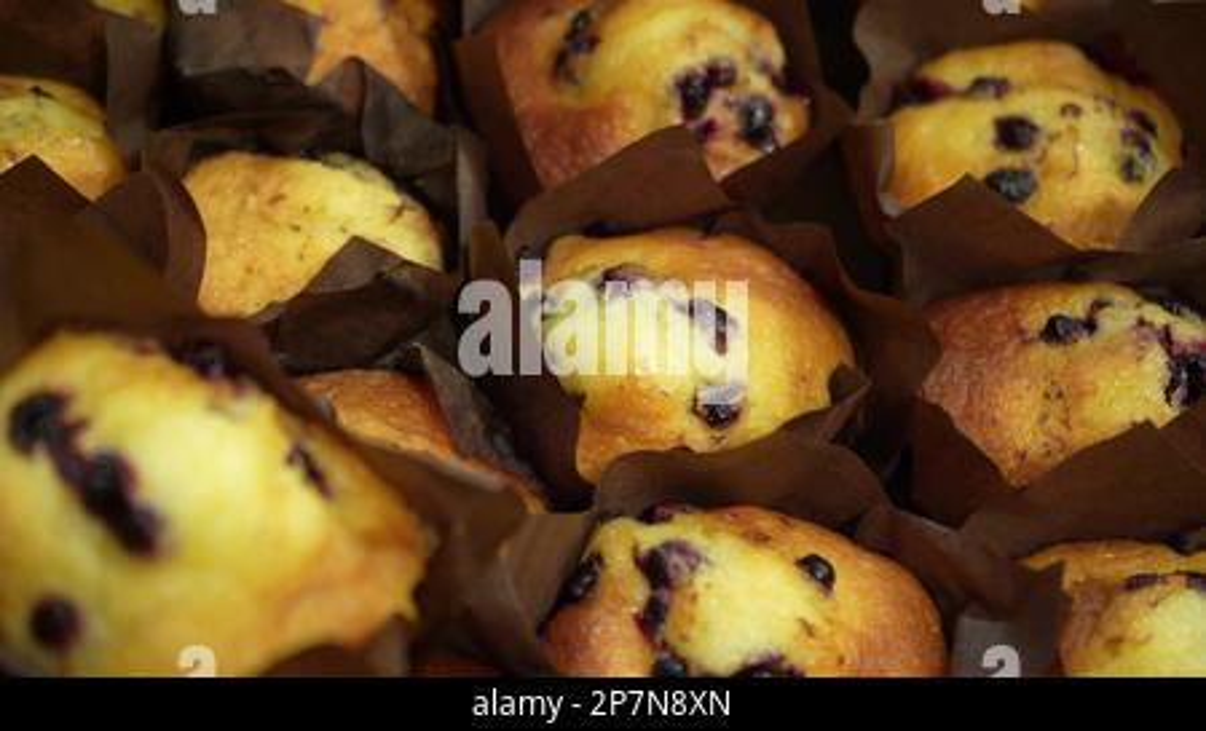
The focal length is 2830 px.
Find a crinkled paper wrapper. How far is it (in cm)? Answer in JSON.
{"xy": [357, 271], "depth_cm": 62.4}
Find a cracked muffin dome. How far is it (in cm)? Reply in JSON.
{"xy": [738, 603], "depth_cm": 56.1}
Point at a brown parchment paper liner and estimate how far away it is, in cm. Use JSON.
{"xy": [700, 204], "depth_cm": 64.6}
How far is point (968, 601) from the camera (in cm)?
58.3
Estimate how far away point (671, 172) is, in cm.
63.4
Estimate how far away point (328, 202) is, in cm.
64.2
